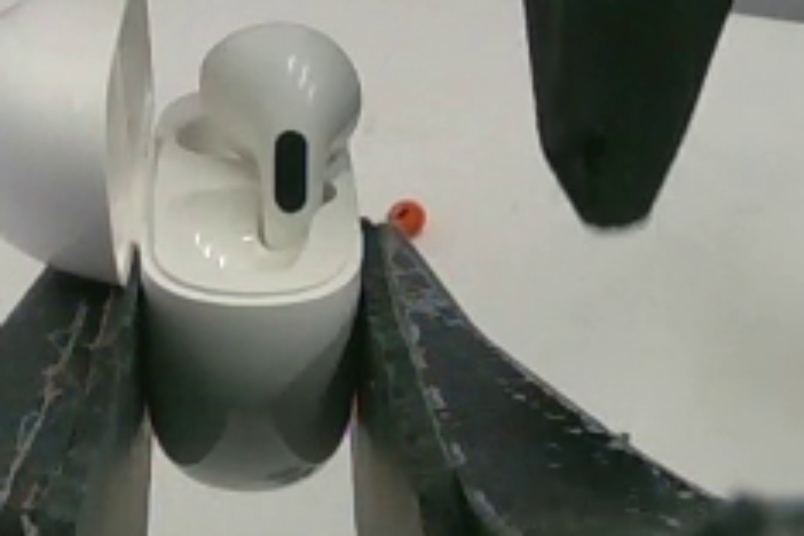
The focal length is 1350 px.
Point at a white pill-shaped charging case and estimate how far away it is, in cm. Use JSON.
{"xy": [97, 183], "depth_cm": 11.4}
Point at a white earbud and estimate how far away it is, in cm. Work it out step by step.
Pixel: (280, 87)
Edges: (251, 28), (325, 191)
Apparent size = sqrt((325 - 251)^2 + (191 - 28)^2) = 179 px
Actual size ≈ 1.8 cm
Depth = focal length * actual size / apparent size = 1350 * 1.8 / 179 = 13.6 cm
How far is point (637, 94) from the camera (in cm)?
12.9
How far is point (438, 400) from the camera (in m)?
0.09
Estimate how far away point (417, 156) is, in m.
0.61
